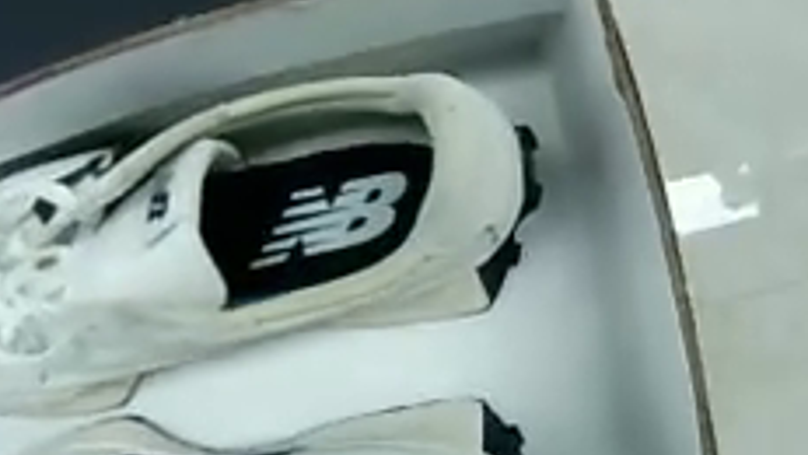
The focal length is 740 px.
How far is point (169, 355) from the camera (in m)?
0.229
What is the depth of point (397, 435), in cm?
27.4
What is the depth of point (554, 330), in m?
0.303
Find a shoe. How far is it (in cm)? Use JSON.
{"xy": [358, 201], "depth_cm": 26.6}
